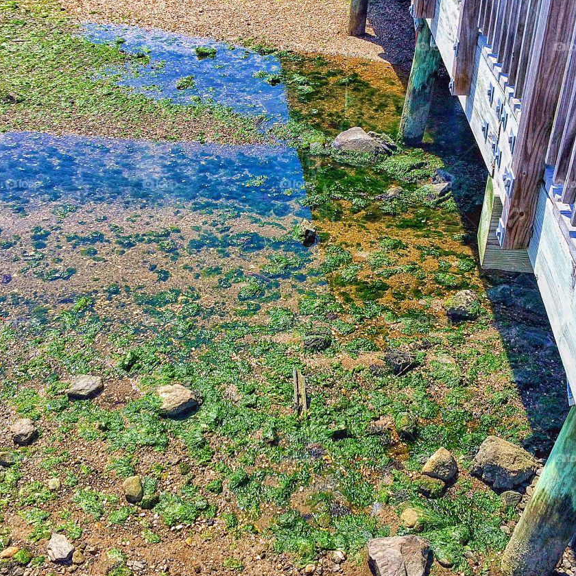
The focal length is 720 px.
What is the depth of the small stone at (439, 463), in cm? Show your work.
Edges: (444, 447), (424, 475)
Real size ≈ 23.3 cm
Apparent size = √((444 - 424)² + (475 - 447)²) = 34 px
Depth = focal length × real size / apparent size = 720 × 23.3 / 34 = 493.4 cm
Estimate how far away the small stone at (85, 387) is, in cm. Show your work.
Edges: (68, 387), (103, 387)
Real size ≈ 27.7 cm
Apparent size = 103 - 68 = 35 px
Depth = focal length × real size / apparent size = 720 × 27.7 / 35 = 569.8 cm
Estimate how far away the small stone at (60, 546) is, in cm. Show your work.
Edges: (60, 533), (60, 564)
Real size ≈ 18.8 cm
Apparent size = 564 - 533 = 31 px
Depth = focal length × real size / apparent size = 720 × 18.8 / 31 = 436.6 cm
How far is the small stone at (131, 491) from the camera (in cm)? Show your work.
Edges: (133, 476), (133, 503)
Real size ≈ 18.6 cm
Apparent size = 503 - 476 = 27 px
Depth = focal length × real size / apparent size = 720 × 18.6 / 27 = 496.0 cm
